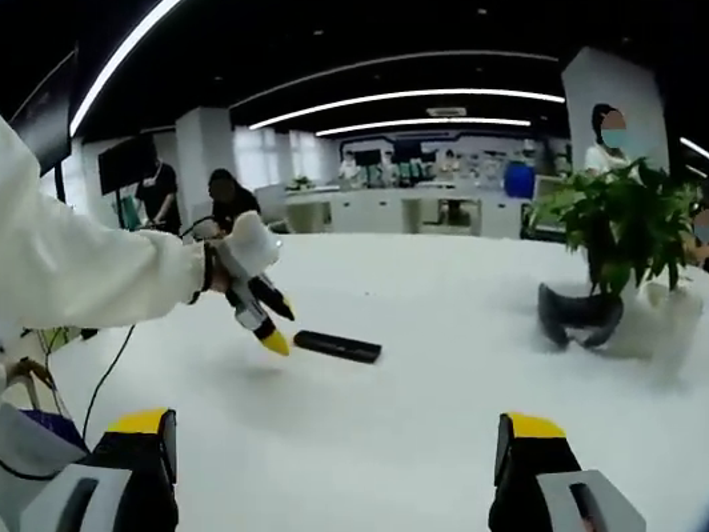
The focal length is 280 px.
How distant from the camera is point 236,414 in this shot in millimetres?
308

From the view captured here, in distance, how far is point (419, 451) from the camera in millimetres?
248

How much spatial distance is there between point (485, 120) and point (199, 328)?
17.052ft

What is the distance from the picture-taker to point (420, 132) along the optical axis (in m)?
4.635

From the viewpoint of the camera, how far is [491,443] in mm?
238

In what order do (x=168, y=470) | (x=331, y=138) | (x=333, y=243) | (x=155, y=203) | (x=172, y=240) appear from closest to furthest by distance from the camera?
1. (x=168, y=470)
2. (x=172, y=240)
3. (x=333, y=243)
4. (x=155, y=203)
5. (x=331, y=138)

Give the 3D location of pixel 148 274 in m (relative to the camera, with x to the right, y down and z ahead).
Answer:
(-0.221, 0.006, 0.244)

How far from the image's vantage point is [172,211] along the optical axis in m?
2.082

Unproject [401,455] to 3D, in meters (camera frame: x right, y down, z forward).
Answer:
(0.054, 0.198, 0.245)

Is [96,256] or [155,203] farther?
[155,203]

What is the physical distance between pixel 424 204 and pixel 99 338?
2992 millimetres

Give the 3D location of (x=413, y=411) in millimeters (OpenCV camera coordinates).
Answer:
(75, 175, 305)

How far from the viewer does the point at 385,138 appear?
4814 millimetres

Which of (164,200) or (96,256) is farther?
(164,200)

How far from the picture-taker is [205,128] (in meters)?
2.935

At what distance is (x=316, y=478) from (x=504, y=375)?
0.927 feet

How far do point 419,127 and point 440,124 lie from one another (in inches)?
15.76

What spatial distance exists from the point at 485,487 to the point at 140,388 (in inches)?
20.06

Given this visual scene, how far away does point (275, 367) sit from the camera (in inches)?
15.93

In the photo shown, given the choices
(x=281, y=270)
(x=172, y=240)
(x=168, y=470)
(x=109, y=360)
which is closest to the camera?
(x=168, y=470)

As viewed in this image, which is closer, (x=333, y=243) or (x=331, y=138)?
(x=333, y=243)

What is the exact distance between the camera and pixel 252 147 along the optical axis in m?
4.220

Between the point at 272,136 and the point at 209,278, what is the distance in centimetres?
496.7
